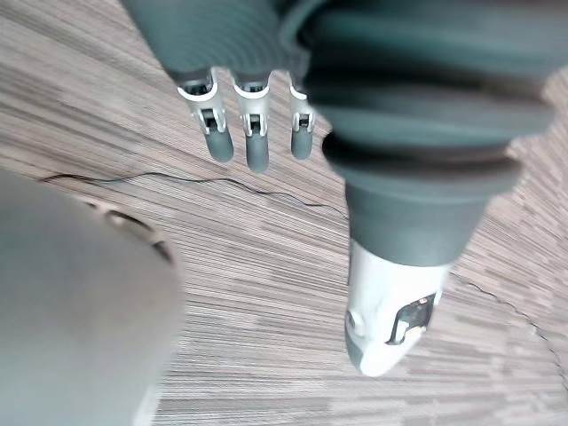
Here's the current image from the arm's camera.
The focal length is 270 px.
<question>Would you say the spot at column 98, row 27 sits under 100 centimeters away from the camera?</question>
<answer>yep</answer>
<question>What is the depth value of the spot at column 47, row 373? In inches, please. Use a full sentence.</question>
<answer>The estimated depth of the spot at column 47, row 373 from the camera is 4.7 inches.</answer>
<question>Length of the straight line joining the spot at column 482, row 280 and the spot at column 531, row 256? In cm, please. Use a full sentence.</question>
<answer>The Euclidean distance from the spot at column 482, row 280 to the spot at column 531, row 256 measures 46.1 centimeters.</answer>
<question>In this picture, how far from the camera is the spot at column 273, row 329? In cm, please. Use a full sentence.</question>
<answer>The estimated depth of the spot at column 273, row 329 from the camera is 65.2 centimeters.</answer>
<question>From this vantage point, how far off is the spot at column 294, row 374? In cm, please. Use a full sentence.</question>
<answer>The camera is separated from the spot at column 294, row 374 by 67.7 centimeters.</answer>
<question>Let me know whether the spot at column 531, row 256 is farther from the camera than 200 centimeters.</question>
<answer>nope</answer>
